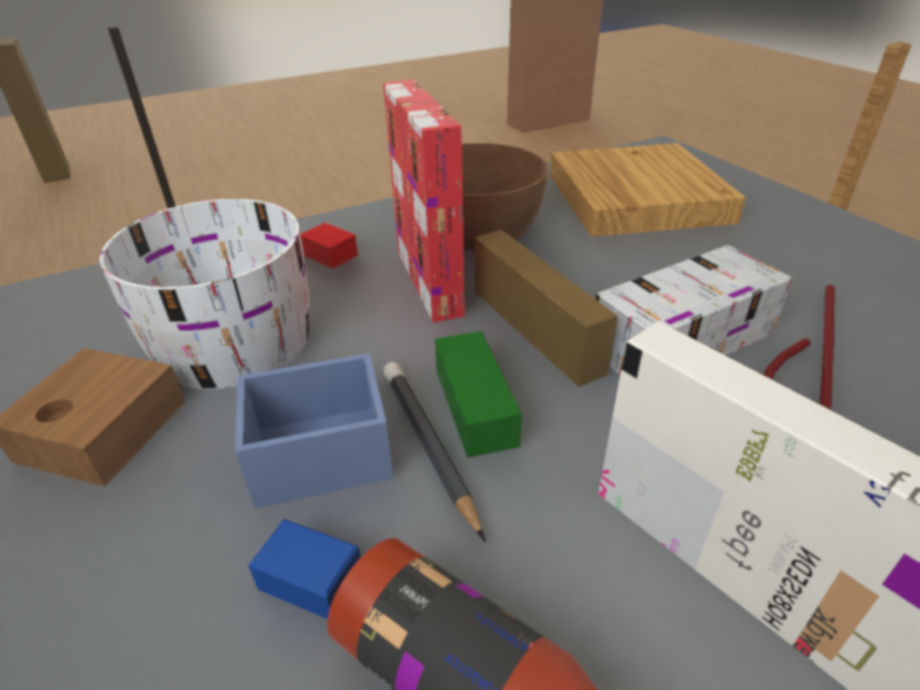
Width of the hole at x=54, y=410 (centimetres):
1.8
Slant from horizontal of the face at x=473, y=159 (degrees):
85
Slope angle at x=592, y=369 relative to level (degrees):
90
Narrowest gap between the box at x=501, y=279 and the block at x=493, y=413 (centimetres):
3.8
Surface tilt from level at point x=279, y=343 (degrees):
83
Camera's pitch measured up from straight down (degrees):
52
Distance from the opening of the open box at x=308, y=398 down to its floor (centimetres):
3.7
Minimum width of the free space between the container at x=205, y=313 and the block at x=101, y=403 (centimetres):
0.7
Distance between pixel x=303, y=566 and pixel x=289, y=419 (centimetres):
10.6
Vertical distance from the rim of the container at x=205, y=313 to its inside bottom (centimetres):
6.8
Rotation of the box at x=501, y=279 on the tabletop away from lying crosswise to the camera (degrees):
61
